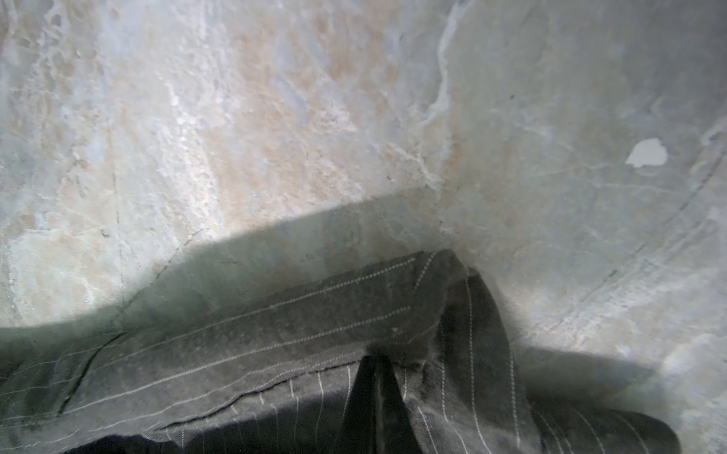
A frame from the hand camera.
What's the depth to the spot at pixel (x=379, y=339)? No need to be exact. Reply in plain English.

That's 3 inches.

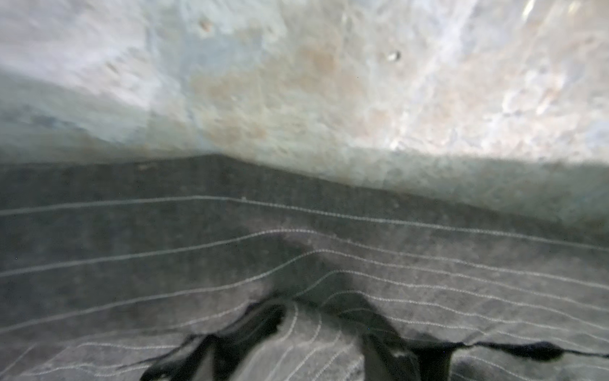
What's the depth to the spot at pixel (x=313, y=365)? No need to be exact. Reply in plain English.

That's 3 inches.

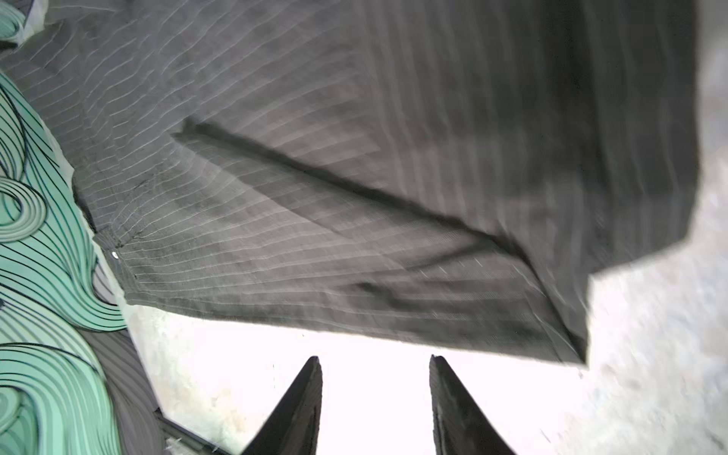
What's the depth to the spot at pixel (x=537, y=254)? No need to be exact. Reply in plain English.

That's 6 inches.

